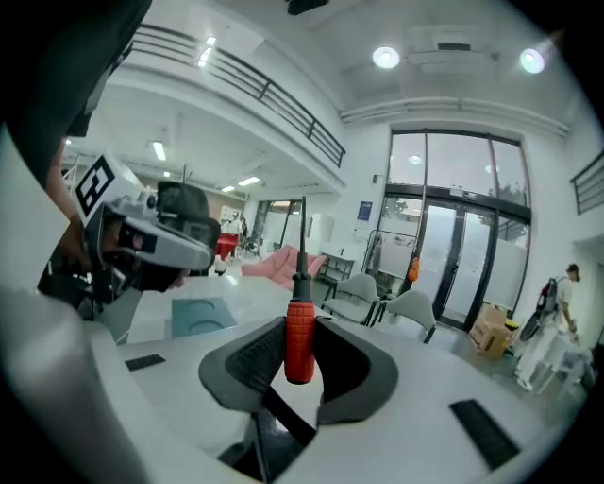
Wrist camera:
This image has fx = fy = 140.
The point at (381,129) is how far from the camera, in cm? Around 279.3 centimeters.
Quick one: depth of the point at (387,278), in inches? It's about 112.1 inches away.
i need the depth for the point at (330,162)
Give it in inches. Close to 114.9 inches.
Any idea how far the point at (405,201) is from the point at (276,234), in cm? About 421.0 centimeters.
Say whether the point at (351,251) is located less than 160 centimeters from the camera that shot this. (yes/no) no
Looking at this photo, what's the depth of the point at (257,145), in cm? Looks like 216.1 centimeters.
